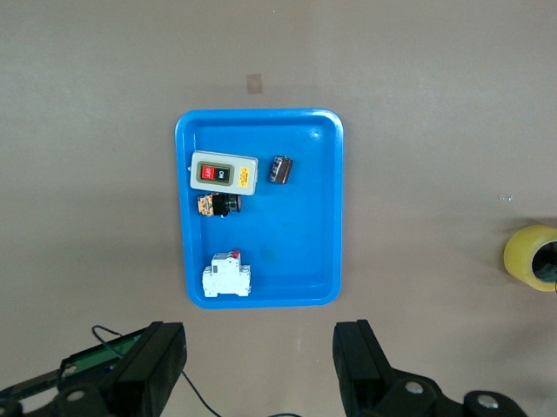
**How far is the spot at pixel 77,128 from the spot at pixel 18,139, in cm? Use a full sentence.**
The spot at pixel 77,128 and the spot at pixel 18,139 are 9.8 cm apart.

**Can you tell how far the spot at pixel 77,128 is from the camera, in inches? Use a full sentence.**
The camera sees the spot at pixel 77,128 at a depth of 21.3 in.

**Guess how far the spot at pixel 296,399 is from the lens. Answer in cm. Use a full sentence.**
The range from the camera to the spot at pixel 296,399 is 66.0 cm.

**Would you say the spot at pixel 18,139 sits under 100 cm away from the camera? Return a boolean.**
True

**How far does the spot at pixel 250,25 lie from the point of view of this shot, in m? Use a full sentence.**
From the lens, the spot at pixel 250,25 is about 0.519 m away.

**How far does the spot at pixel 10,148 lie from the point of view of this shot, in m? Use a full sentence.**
The camera is separated from the spot at pixel 10,148 by 0.543 m.

